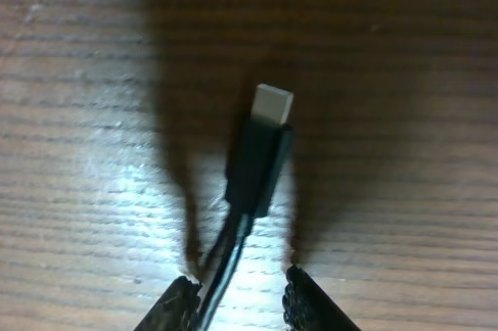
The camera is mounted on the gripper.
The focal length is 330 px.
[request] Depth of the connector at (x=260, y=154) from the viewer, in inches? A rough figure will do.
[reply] 3 inches
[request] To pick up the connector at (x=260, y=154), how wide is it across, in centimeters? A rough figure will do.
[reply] 1 centimeter
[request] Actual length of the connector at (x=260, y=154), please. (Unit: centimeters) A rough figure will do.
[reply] 3 centimeters
